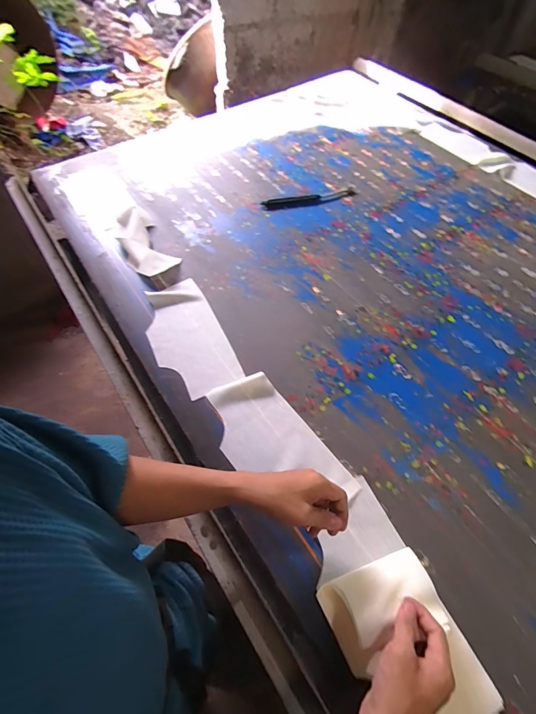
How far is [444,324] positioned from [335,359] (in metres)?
0.244

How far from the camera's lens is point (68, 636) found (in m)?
0.260

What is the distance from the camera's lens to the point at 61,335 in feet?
5.738

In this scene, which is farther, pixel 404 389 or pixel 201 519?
pixel 404 389

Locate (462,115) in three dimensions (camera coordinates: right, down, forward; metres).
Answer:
(0.631, -0.785, 1.156)

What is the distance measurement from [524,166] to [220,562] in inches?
49.21

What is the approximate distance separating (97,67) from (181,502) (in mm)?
2613

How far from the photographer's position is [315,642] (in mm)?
453

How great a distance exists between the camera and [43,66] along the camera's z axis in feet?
3.952

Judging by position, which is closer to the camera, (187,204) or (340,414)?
(340,414)

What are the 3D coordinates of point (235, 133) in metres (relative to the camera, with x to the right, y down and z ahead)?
(-0.110, -0.772, 1.227)

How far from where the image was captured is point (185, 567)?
1.927 feet

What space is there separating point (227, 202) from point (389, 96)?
84.3 cm

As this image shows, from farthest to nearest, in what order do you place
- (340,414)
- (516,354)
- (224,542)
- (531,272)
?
1. (531,272)
2. (516,354)
3. (340,414)
4. (224,542)

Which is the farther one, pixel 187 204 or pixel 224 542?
pixel 187 204

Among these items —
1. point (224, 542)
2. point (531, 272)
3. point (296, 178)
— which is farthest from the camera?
point (296, 178)

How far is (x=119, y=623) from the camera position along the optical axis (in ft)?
1.023

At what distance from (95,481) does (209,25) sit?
1.832 meters

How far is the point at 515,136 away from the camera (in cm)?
106.7

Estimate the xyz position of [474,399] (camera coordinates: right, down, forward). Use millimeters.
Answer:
(362, 74, 623)

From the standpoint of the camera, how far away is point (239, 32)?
55.93 inches

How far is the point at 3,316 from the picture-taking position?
1.697m

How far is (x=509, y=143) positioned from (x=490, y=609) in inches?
48.96
